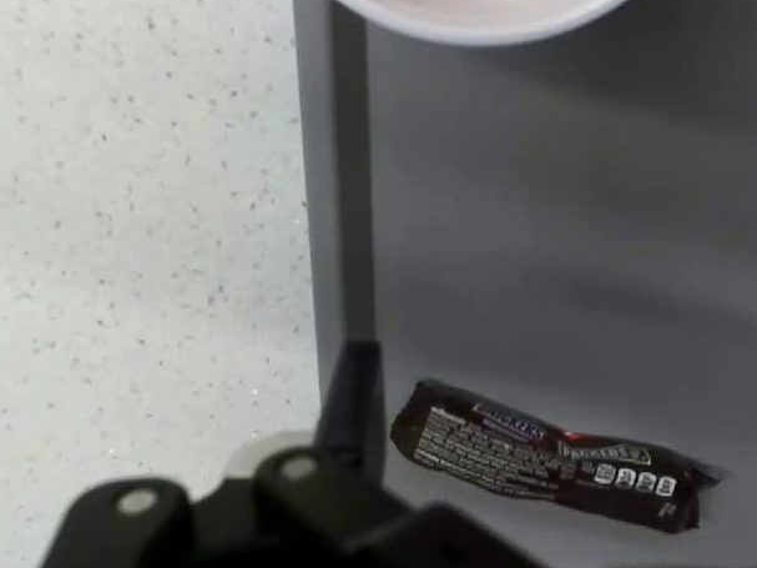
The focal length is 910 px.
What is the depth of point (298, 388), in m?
0.373
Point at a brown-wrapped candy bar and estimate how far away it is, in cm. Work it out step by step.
Location: (549, 463)
Opposite edges: (542, 500), (563, 429)
Apparent size = sqrt((563 - 542)^2 + (500 - 429)^2) = 74 px
Physical size ≈ 2.9 cm
Distance from the camera = focal length * physical size / apparent size = 910 * 2.9 / 74 = 35.7 cm
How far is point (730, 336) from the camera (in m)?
0.344
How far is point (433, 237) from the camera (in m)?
0.333
